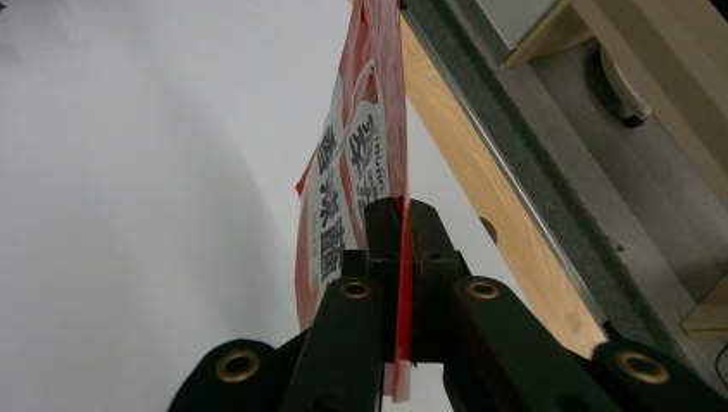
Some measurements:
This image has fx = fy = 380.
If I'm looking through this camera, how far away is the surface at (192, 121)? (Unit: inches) 14.7 inches
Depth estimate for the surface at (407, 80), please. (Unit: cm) 50.9 centimetres
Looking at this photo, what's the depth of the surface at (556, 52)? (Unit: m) 1.631 metres
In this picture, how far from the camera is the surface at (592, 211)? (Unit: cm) 135.6 centimetres
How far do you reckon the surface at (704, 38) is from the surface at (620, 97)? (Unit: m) 0.620 metres
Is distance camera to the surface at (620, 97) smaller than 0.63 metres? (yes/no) No
